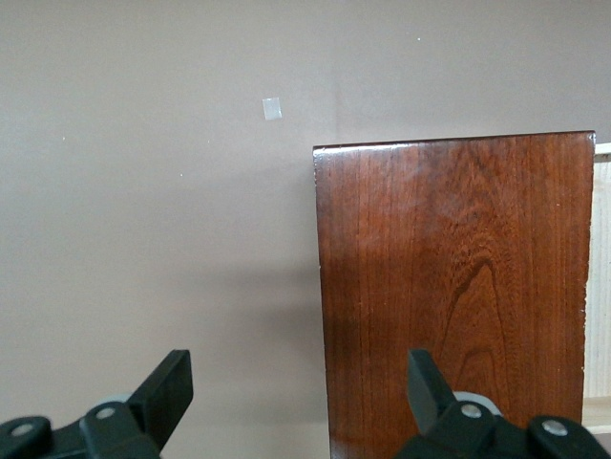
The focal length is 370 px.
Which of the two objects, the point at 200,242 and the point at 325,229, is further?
the point at 200,242

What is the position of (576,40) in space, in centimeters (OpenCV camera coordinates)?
(37.3, -26.9, 51.2)

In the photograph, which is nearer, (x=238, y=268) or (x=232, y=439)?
(x=238, y=268)

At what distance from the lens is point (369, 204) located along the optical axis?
13.57 inches

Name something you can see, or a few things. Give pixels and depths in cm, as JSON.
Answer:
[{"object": "box", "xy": [453, 288], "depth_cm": 35.4}]

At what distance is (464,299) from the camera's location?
1.166 ft

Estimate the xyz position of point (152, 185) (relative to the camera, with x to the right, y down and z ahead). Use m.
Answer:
(-0.236, -0.073, 0.556)

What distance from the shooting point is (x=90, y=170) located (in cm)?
55.6

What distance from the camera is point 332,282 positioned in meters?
0.355

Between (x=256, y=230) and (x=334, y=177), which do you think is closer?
(x=334, y=177)

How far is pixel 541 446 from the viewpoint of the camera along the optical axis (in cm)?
9.0

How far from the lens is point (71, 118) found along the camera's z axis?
545 mm

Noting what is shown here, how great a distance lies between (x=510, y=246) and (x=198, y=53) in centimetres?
47.6

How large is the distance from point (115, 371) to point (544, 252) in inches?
24.89

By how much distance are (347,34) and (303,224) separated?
276 mm

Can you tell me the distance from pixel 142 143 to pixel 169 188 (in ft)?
0.250

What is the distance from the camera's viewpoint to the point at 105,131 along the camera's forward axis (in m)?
0.546

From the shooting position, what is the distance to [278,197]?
55.3 cm
